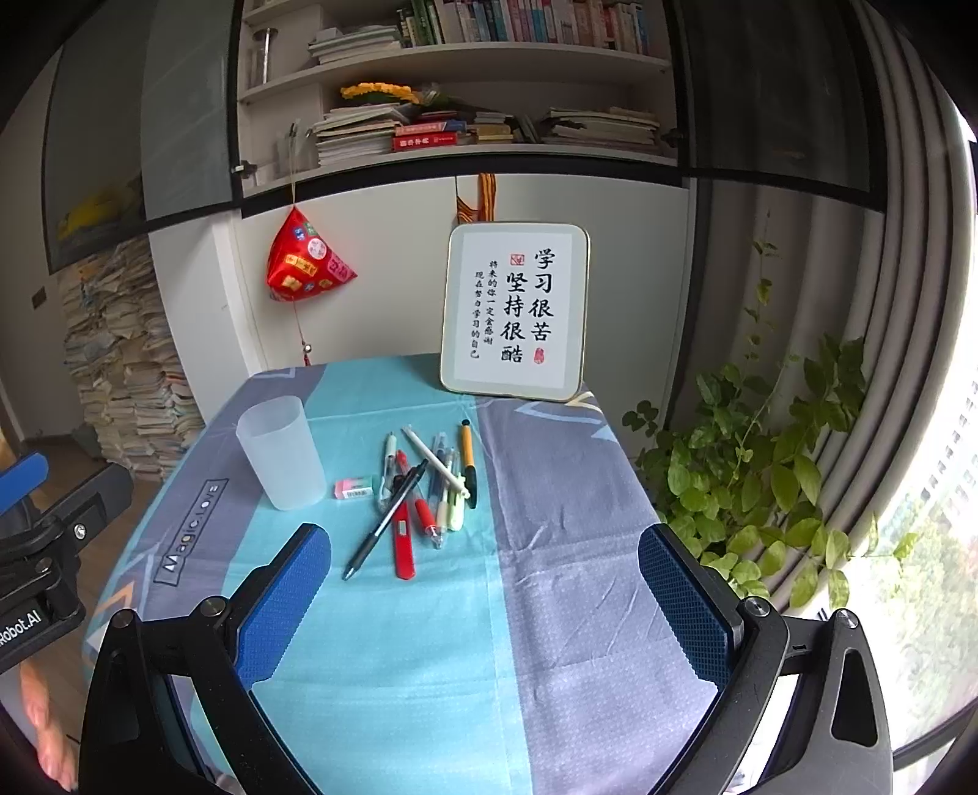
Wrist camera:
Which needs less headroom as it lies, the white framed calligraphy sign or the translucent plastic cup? The translucent plastic cup
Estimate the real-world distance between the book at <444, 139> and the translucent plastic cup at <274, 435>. 67.2 cm
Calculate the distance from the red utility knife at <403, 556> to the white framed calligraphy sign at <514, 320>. 32.7 cm
